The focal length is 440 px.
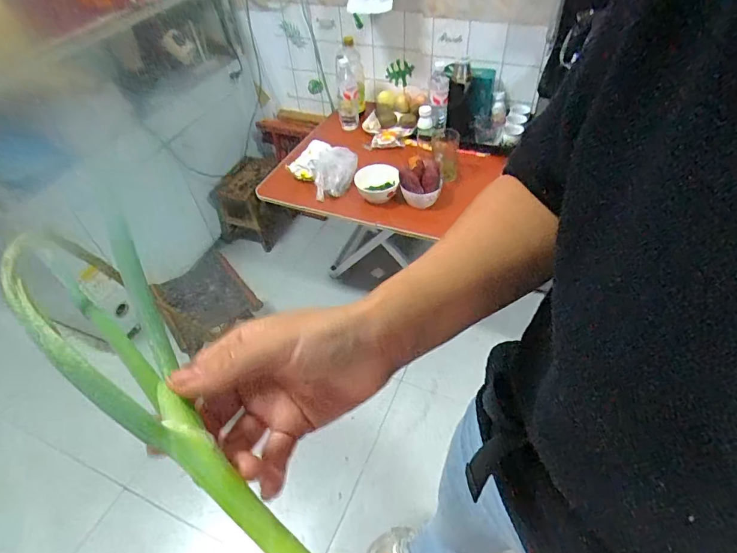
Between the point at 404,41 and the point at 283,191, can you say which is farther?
the point at 404,41

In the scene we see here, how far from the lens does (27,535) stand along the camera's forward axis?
3.677 feet

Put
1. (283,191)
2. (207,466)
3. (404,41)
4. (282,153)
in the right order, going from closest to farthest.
1. (207,466)
2. (283,191)
3. (404,41)
4. (282,153)

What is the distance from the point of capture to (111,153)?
58.86 inches

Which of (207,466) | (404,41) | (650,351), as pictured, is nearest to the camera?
(207,466)

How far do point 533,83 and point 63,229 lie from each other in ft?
5.344

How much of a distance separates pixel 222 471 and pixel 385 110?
1.521m

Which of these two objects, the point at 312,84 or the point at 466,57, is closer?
the point at 466,57

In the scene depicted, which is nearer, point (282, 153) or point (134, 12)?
point (134, 12)

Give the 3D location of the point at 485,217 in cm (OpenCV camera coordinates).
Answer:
(8.3, -4.2, 30.8)

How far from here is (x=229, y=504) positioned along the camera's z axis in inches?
7.27

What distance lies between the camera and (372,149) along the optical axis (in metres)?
1.429

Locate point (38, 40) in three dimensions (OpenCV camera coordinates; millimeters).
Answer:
(-904, -646, 1195)

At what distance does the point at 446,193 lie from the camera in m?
1.291

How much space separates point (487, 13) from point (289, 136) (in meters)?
0.846

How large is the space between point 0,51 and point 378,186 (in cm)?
105.6

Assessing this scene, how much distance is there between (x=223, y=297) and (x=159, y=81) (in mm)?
810

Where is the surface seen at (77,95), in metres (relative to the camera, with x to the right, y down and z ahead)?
(-0.895, -0.557, 1.340)

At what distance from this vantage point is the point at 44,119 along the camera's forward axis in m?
1.321

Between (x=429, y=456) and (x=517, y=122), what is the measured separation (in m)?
1.032

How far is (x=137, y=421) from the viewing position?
0.187 m

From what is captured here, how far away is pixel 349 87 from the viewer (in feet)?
4.764

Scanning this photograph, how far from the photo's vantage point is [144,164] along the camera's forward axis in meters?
1.591
